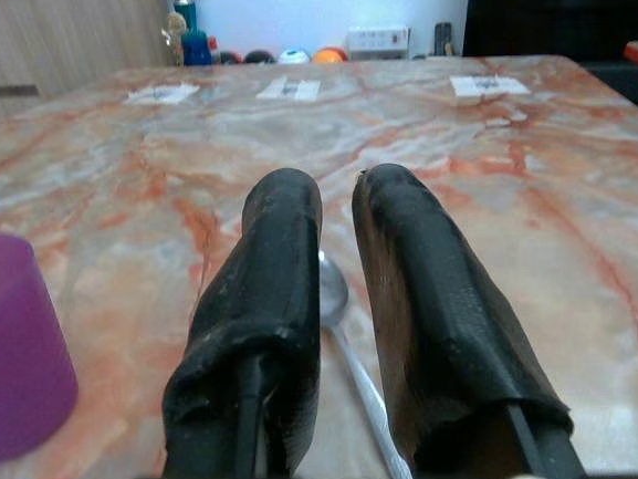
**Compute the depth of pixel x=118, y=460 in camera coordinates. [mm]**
198mm

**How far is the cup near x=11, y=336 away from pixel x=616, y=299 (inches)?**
12.4in

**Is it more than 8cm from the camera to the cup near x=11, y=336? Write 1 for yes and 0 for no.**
1

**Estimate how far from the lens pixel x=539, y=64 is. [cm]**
78.2cm

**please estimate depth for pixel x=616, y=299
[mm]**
265mm

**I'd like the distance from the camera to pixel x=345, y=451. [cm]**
19.4cm

